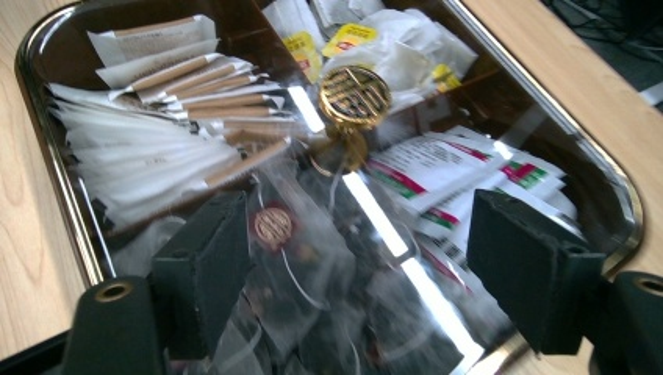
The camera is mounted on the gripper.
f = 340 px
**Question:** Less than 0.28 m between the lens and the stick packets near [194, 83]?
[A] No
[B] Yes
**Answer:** B

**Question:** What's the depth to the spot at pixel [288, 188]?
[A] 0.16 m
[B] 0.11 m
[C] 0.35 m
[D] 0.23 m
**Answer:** A

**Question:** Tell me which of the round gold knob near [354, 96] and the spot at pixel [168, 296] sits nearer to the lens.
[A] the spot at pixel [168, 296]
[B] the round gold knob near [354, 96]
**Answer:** A

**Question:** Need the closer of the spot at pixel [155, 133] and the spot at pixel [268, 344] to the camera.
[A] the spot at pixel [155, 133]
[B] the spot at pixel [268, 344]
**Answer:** B

